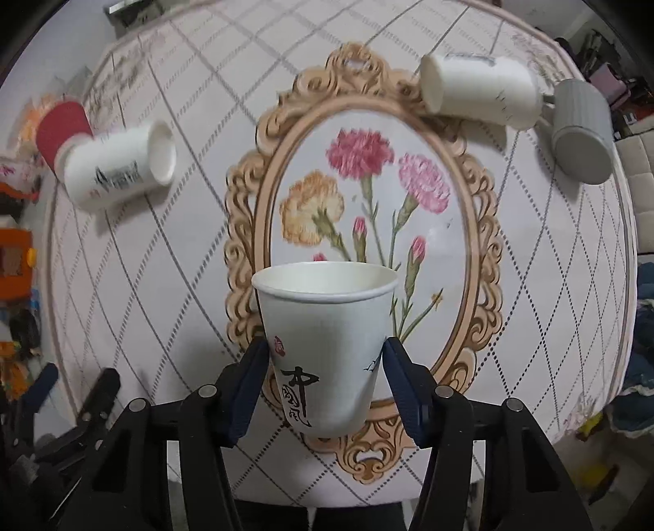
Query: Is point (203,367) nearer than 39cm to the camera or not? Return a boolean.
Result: True
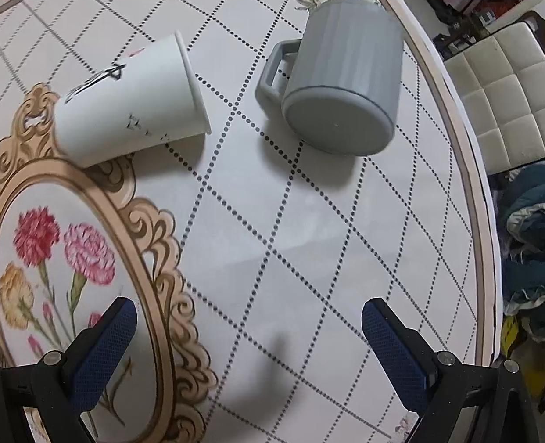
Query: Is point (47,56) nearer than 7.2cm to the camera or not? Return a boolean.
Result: False
